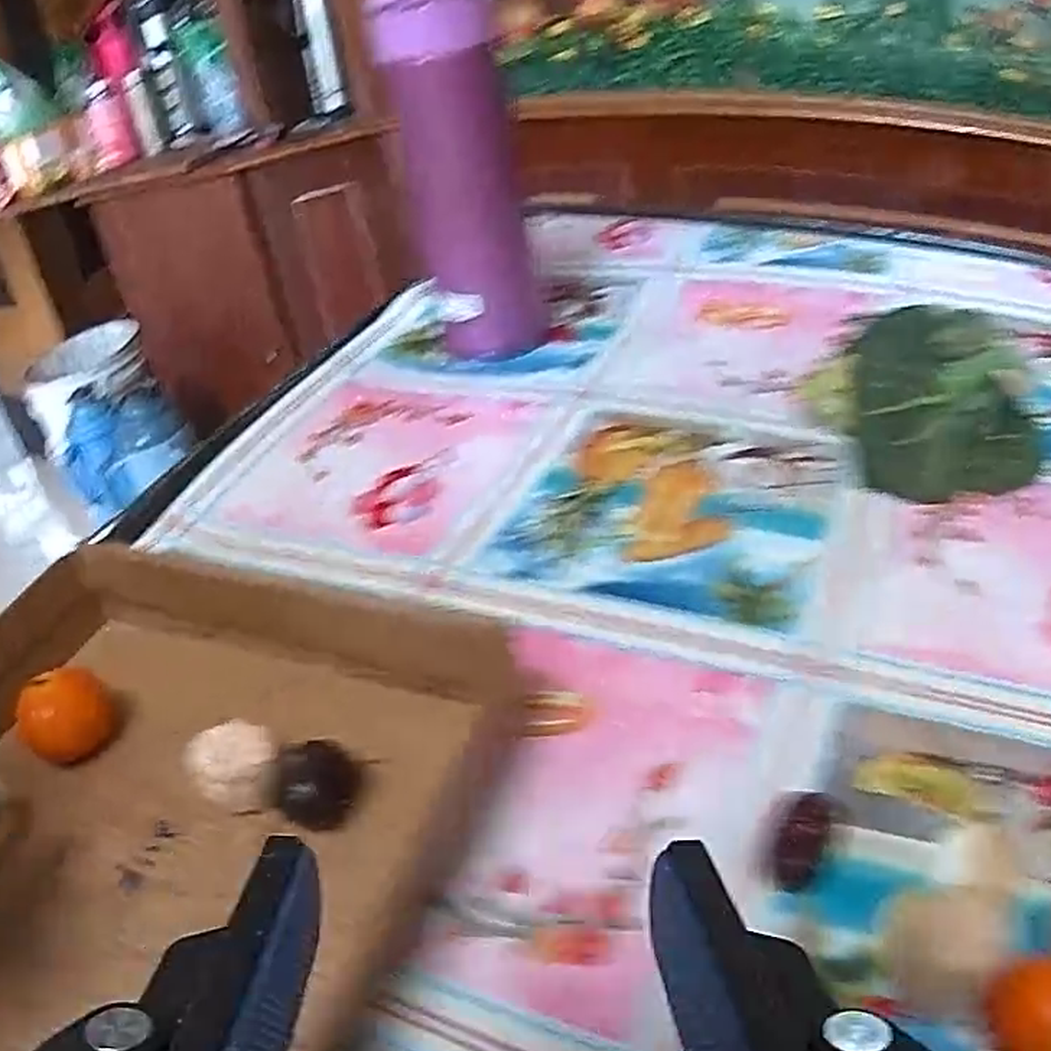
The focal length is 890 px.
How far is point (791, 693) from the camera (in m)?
0.27
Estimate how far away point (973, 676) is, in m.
0.26
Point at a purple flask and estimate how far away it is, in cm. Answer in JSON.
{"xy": [432, 19], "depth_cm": 34.7}
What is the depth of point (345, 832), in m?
0.26
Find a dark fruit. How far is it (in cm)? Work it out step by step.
Pixel: (319, 781)
Edges: (317, 739), (317, 829)
Size in pixels = 829 − 739 = 90 px
Actual size ≈ 2.6 cm
Depth = focal length × actual size / size in pixels = 890 × 2.6 / 90 = 25.7 cm
